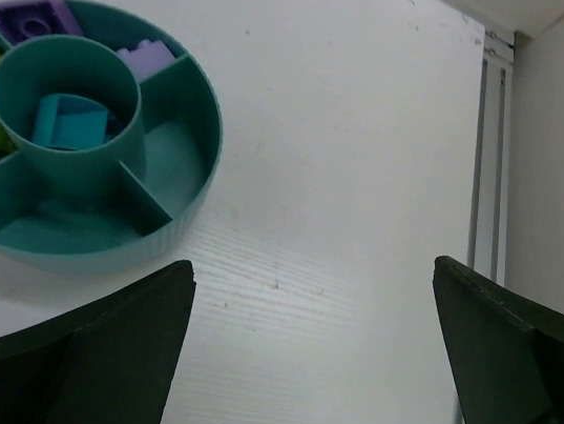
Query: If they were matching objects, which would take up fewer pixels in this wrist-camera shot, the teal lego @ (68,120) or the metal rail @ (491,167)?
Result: the metal rail
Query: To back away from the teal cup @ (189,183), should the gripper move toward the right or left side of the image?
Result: right
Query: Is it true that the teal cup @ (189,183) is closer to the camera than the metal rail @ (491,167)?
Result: yes
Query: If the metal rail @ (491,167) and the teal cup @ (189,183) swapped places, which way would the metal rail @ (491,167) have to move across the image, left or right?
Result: left
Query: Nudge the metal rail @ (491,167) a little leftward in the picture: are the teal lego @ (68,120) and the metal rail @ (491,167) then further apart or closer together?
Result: closer together
